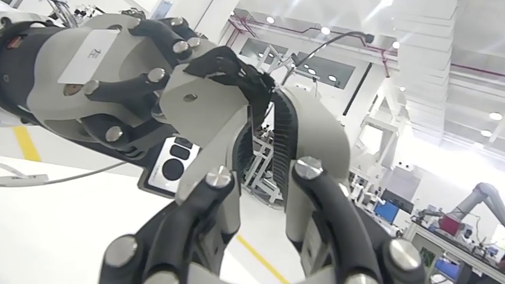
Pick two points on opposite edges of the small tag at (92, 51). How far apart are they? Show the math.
Physical span ≈ 3.6 cm
Opposite edges: (71, 84), (107, 30)
Apparent span = sqrt((107 - 71)^2 + (84 - 30)^2) = 65 px
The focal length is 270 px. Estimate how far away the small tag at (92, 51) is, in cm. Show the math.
Distance = focal length * physical span / apparent span = 270 * 3.6 / 65 = 15.0 cm
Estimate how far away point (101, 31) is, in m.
0.155
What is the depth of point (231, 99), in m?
0.126
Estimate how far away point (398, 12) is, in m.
5.388
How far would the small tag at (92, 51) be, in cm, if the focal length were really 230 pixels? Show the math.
Distance = focal length * physical span / apparent span = 230 * 3.6 / 65 = 12.7 cm
